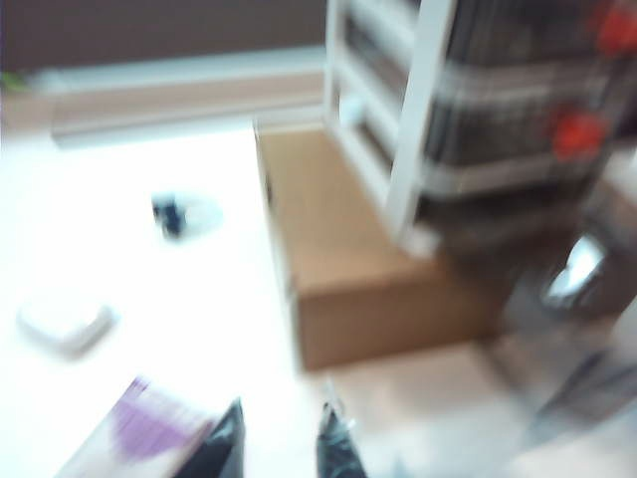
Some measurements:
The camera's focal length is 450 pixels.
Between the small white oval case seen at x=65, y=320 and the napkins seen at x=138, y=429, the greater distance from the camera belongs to the small white oval case.
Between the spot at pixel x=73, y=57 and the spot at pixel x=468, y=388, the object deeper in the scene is the spot at pixel x=73, y=57.
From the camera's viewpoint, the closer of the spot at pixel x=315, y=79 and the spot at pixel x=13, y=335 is the spot at pixel x=13, y=335.
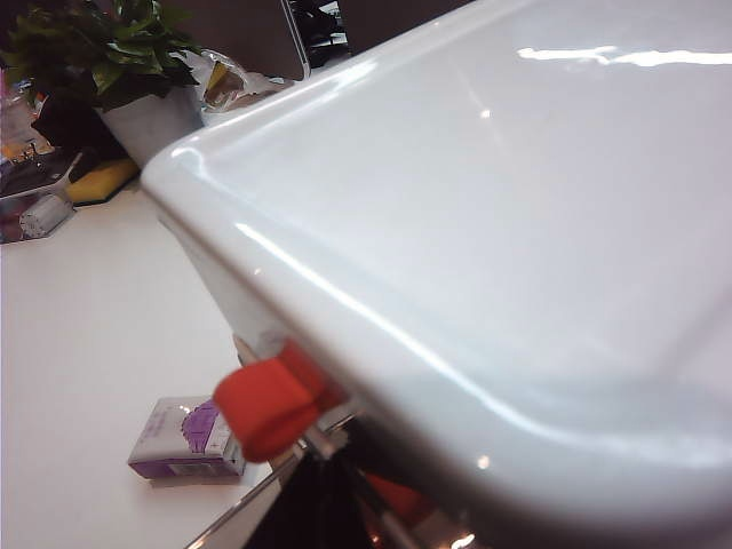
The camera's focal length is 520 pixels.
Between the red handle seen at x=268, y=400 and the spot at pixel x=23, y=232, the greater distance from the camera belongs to the spot at pixel x=23, y=232.
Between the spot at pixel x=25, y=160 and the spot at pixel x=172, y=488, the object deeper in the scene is the spot at pixel x=25, y=160.
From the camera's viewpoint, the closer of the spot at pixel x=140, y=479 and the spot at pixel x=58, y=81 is the spot at pixel x=140, y=479.
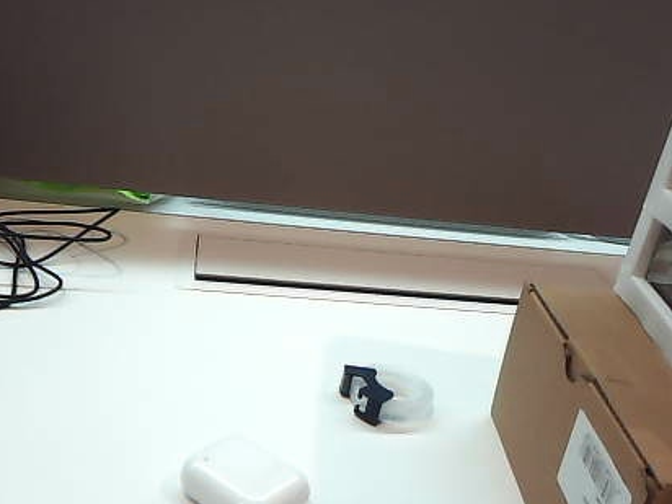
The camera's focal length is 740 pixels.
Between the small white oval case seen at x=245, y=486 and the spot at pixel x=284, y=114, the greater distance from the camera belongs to the spot at pixel x=284, y=114.
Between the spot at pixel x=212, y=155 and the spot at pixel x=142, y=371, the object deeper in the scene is the spot at pixel x=212, y=155.
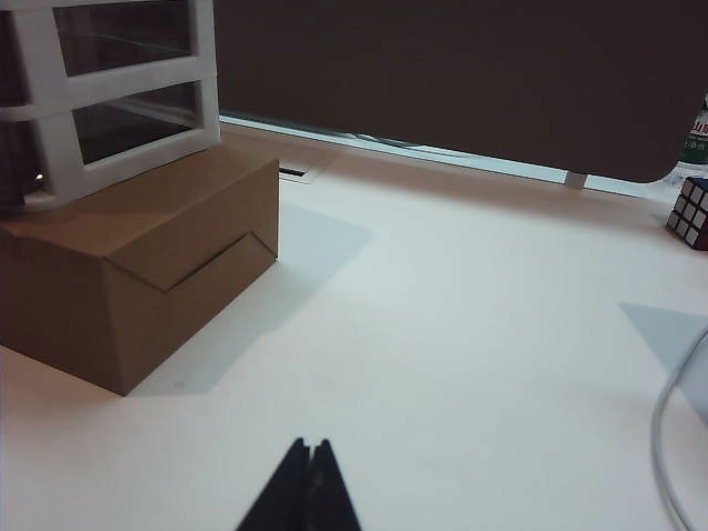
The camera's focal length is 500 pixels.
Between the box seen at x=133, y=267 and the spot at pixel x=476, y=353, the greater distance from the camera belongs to the spot at pixel x=476, y=353.
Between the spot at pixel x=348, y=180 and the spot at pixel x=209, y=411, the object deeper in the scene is the spot at pixel x=348, y=180.
